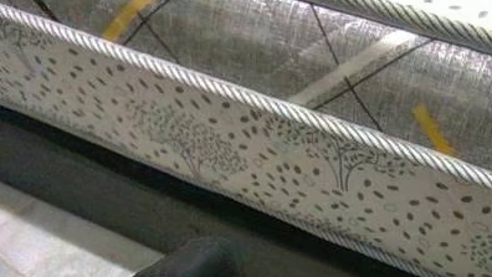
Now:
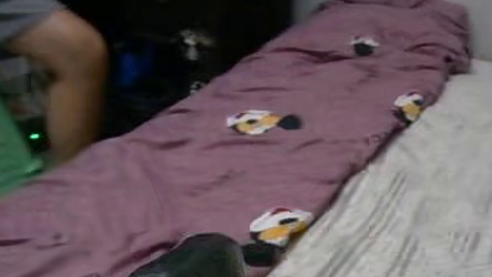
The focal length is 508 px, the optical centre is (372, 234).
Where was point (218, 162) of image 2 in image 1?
out of view
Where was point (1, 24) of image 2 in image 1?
out of view
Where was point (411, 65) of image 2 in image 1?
out of view
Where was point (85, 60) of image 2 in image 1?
out of view
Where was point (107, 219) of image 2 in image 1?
out of view
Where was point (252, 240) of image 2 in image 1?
out of view
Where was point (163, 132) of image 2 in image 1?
out of view
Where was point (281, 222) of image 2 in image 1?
out of view
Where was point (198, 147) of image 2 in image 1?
out of view
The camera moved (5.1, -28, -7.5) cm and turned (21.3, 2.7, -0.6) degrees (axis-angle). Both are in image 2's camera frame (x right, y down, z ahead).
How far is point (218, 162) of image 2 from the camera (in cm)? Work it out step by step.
Same point in image 1: out of view, so can't triangulate
Estimated depth ~ 83.5 cm
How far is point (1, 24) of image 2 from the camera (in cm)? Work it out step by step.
Same point in image 1: out of view, so can't triangulate
Estimated depth ~ 100.7 cm
